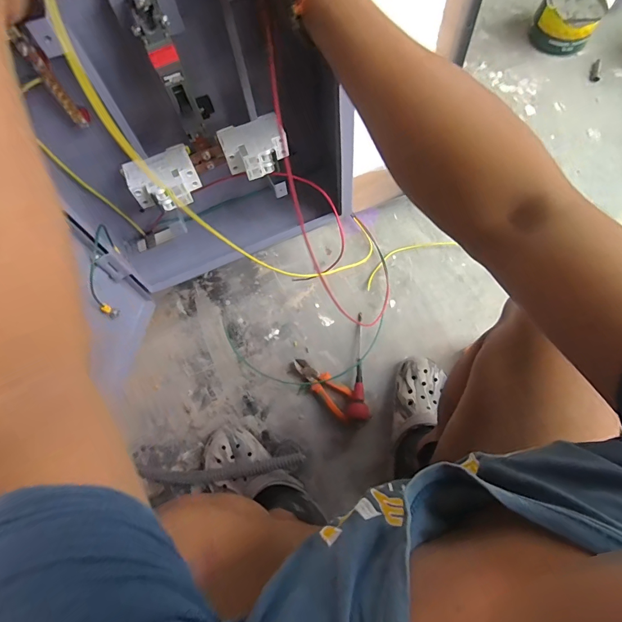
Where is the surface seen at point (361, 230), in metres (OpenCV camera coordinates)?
(0.114, -0.180, 0.818)

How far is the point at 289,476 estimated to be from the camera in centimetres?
64.1

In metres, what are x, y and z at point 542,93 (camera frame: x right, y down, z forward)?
(0.605, -0.570, 0.954)

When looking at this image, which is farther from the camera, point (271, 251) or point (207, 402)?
point (271, 251)

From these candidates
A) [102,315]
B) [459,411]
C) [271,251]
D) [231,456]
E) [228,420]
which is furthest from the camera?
[271,251]

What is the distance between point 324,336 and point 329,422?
0.572 feet

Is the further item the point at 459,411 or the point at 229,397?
the point at 229,397

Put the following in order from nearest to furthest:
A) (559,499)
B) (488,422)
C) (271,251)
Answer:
(559,499) → (488,422) → (271,251)

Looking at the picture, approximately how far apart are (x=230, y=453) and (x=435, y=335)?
18.79 inches

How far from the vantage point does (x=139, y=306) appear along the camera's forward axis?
0.558 meters

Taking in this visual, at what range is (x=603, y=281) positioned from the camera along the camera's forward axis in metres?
0.209

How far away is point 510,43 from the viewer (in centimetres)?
102.2

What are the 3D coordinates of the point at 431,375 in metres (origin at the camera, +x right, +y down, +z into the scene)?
(0.230, 0.123, 0.697)

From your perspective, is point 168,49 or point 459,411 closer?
point 168,49

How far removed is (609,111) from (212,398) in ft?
3.871

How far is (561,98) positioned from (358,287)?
753 millimetres

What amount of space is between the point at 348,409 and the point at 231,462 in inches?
9.22

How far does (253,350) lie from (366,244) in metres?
0.338

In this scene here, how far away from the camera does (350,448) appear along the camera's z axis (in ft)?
2.284

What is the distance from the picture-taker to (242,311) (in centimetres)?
78.3

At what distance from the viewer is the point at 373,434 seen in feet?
2.286

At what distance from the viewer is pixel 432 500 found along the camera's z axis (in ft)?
0.785

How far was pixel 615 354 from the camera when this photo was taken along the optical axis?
0.205m
